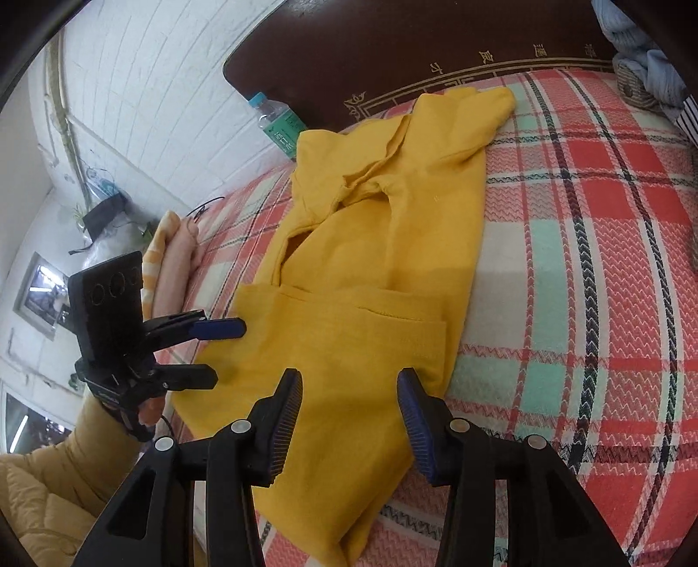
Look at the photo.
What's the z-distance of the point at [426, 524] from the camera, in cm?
~8.7 centimeters
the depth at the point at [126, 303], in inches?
~7.3 inches
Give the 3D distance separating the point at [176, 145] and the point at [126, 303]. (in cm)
~63.5 centimeters
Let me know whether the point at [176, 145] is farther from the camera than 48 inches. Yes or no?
no
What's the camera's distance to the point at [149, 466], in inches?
~2.1 inches
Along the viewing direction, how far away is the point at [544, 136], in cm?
~13.5 centimeters
